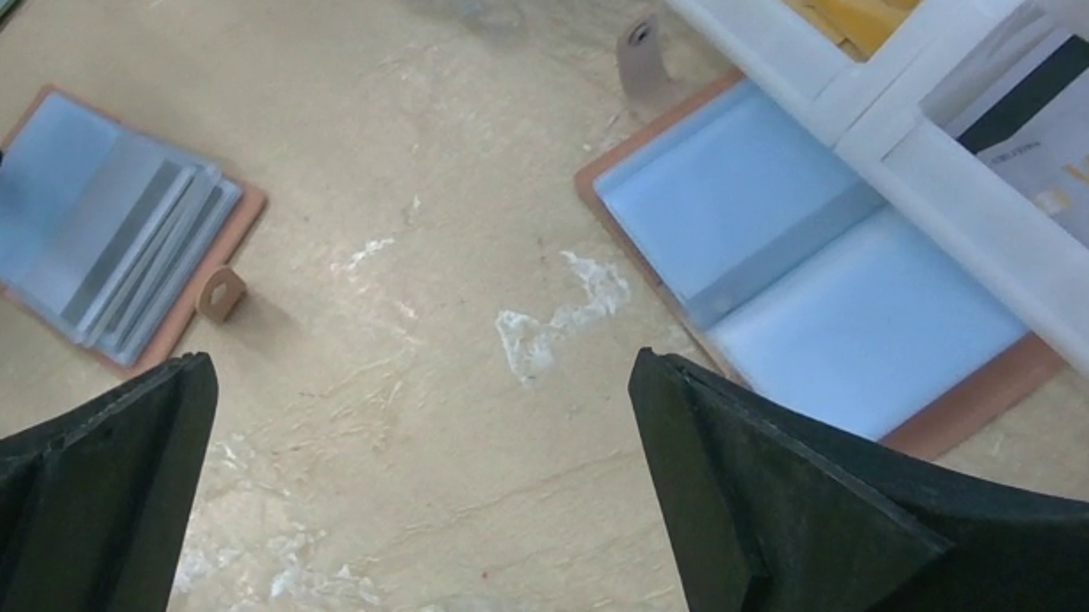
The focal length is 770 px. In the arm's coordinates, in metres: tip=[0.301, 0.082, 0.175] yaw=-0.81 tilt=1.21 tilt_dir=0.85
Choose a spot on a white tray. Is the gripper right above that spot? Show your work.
White tray: pixel (805, 36)
Where the gripper would land: (530, 425)
Offset right in the picture: about 0.113 m
Offset up in the picture: about 0.130 m
Picture right, in the arm's axes = (cos(yaw), sin(yaw)) = (cos(-0.81), sin(-0.81)) = (0.689, -0.724)
Picture up, in the arm's axes = (-sin(yaw), cos(yaw)) = (0.724, 0.689)
Move = offset right * picture right + offset up * picture up = 0.113 * (0.689, -0.724) + 0.130 * (0.724, 0.689) = (0.172, 0.008) m
Goal = tip + move = (0.301, 0.082) + (0.172, 0.008) = (0.473, 0.090) m
Distance to move = sqrt(0.172^2 + 0.008^2) = 0.172 m
Lined up (within 0.02 m)? 0.172 >= 0.02, so no
